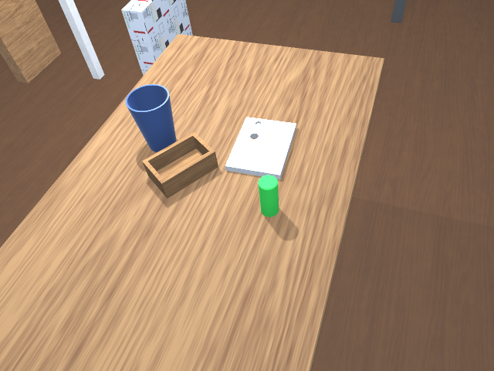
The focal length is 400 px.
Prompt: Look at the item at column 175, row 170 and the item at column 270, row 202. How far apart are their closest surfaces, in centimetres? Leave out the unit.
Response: 12

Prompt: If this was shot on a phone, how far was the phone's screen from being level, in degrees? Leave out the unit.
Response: 40

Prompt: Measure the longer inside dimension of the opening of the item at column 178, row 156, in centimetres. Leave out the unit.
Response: 9

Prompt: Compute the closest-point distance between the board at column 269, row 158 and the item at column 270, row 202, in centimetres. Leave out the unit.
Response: 5

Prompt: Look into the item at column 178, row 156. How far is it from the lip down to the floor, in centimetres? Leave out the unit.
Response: 3

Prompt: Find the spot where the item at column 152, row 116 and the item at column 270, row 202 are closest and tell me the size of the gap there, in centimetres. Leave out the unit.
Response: 21

